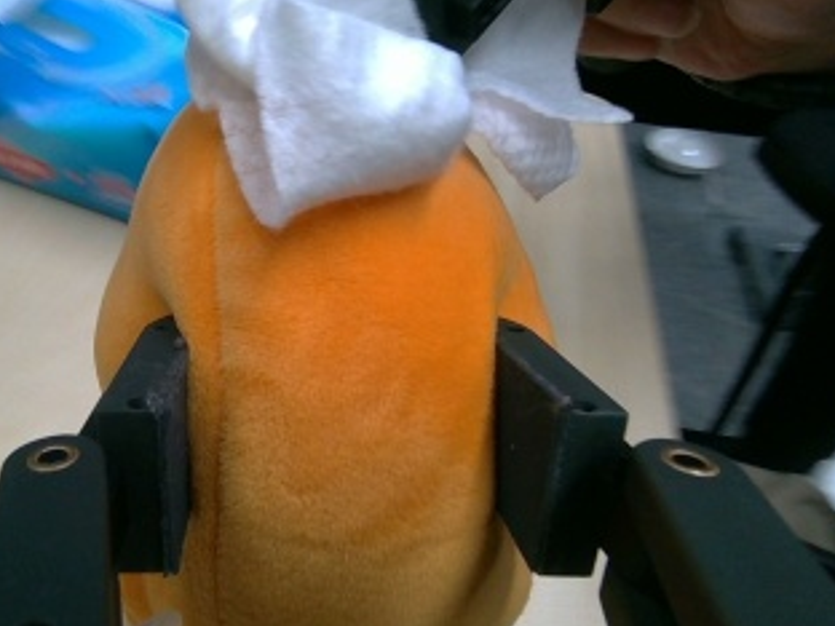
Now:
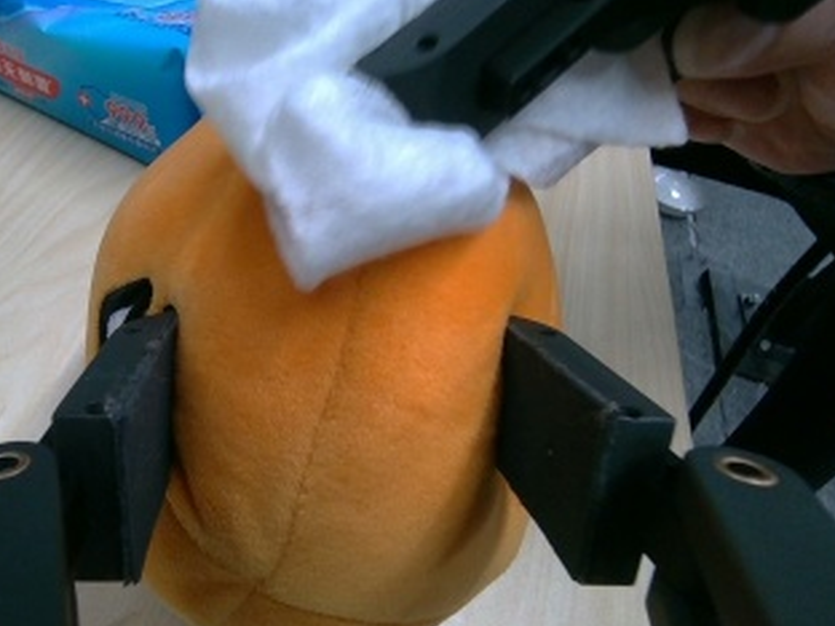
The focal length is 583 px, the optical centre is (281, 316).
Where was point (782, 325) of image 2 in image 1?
[822, 271]
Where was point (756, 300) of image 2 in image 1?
[790, 250]
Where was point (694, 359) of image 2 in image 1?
[728, 318]
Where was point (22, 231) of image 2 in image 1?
[36, 305]
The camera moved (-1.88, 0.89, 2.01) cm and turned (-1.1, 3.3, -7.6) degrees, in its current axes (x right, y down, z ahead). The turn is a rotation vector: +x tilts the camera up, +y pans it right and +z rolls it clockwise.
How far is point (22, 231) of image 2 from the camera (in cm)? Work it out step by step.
Match in image 1: (36, 305)
Lens distortion: small
With the camera's turn undone = (36, 305) rotated by (1.1, -3.3, 7.6) degrees = (0, 258)
Parallax in y = 258 - 231 = 27 px
Pixels from centre = 258 - 316 = -58 px
Depth = (focal length × move down - pixels from centre × move ahead) / parallax = (583 × 0.89 - (-58) × 2.01) / 27 = (518.87 - (-116.58)) / 27 = 635.45 / 27 = 23.5 cm
